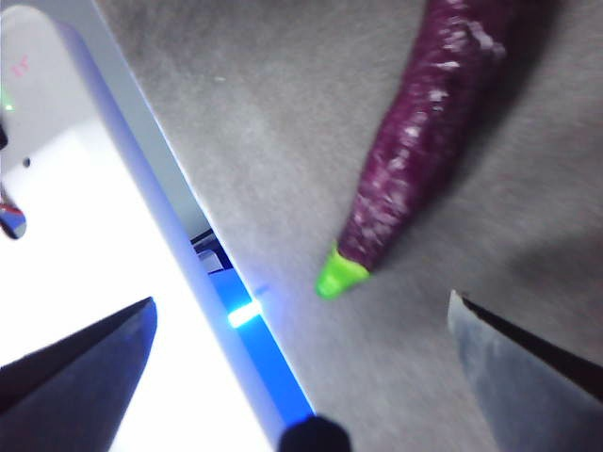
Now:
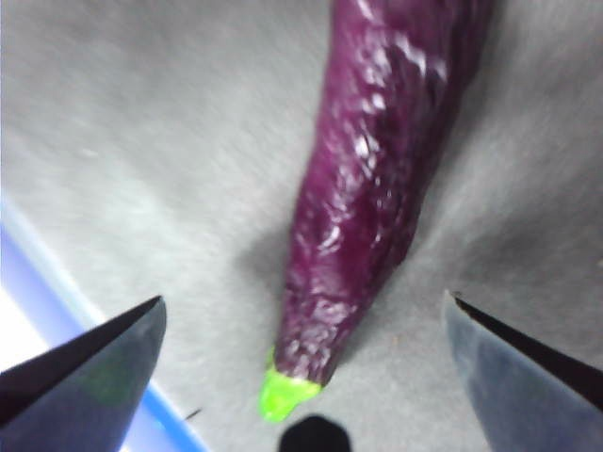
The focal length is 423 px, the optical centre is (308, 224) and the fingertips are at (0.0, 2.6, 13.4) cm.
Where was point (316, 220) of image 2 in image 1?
[391, 144]
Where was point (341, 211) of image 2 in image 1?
[411, 139]
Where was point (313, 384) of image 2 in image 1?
[363, 268]
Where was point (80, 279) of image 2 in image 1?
[195, 174]
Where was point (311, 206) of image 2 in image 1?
[389, 134]
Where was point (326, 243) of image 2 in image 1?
[396, 159]
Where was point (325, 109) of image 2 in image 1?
[413, 64]
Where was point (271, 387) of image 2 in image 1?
[330, 269]
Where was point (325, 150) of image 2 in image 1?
[407, 95]
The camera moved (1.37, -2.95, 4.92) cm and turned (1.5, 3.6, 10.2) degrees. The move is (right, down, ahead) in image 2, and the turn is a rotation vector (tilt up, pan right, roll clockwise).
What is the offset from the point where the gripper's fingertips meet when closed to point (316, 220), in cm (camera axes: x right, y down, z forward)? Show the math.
In image 1: (391, 144)
Lens distortion: small
Without the rotation = (391, 144) rotated by (-1.5, -3.6, -10.2) degrees = (349, 145)
Shift in y = 145 - 220 = -75 px
Pixels from centre = 145 - 224 = -79 px
Depth = (focal length * move down - pixels from centre * move ahead) / shift = (423 * (-2.95) - (-79) * 4.92) / (-75) = (-1247.85 - (-388.68)) / (-75) = -859.17 / (-75) = 11.5 cm
Right of the camera = (x - centre x) * depth / focal length = (316 - 308) * 11.5 / 423 = 0.2 cm
Down from the camera = (y - centre y) * depth / focal length = (220 - 224) * 11.5 / 423 = -0.1 cm
From the fingertips = (right, down, depth) - fingertips = (0.2, -0.1, 11.5) - (0.0, 2.6, 13.4) = (0.2, -2.7, -1.9) cm
Between the fingers? no
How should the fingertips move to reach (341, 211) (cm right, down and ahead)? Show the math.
In image 1: (411, 139)
Lens distortion: small
Without the rotation = (411, 139) rotated by (-1.5, -3.6, -10.2) degrees = (368, 137)
Shift in y = 137 - 211 = -74 px
Pixels from centre = 137 - 224 = -87 px
Depth = (focal length * move down - pixels from centre * move ahead) / shift = (423 * (-2.95) - (-87) * 4.92) / (-74) = (-1247.85 - (-428.04)) / (-74) = -819.81 / (-74) = 11.1 cm
Right of the camera = (x - centre x) * depth / focal length = (341 - 308) * 11.1 / 423 = 0.9 cm
Down from the camera = (y - centre y) * depth / focal length = (211 - 224) * 11.1 / 423 = -0.3 cm
From the fingertips = (right, down, depth) - fingertips = (0.9, -0.3, 11.1) - (0.0, 2.6, 13.4) = (0.9, -2.9, -2.3) cm
Between the fingers? no
